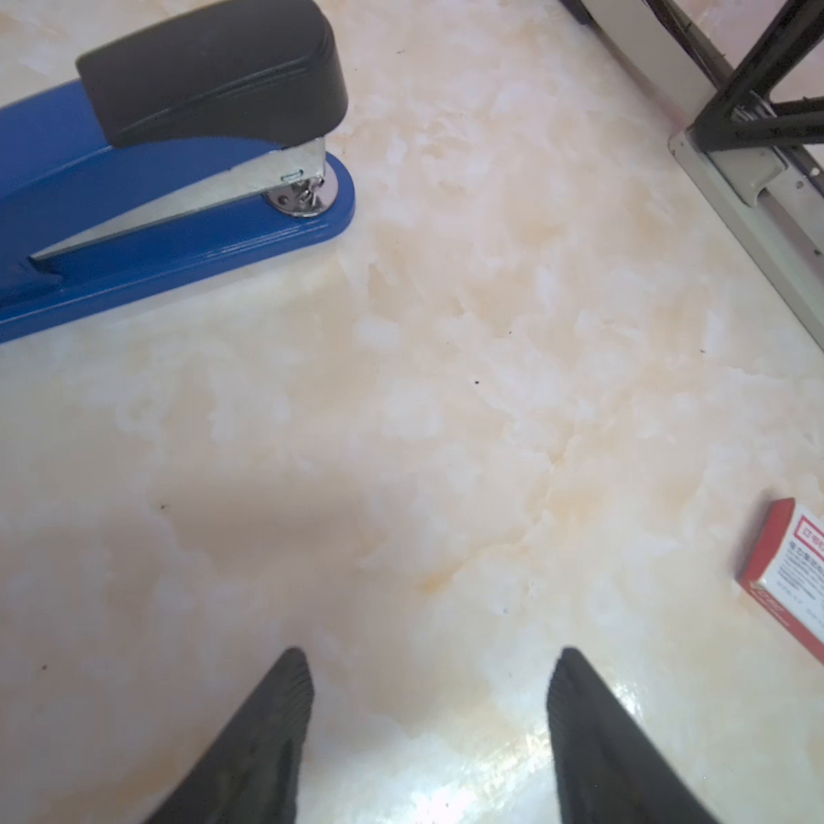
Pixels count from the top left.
Query: Does the blue stapler at column 159, row 173 lie within pixel columns width / 2 to width?
Result: No
Query: If a grasp were aimed at the exact centre of this view, on which side of the blue stapler at column 159, row 173 would the gripper close, right or left?
Result: Right
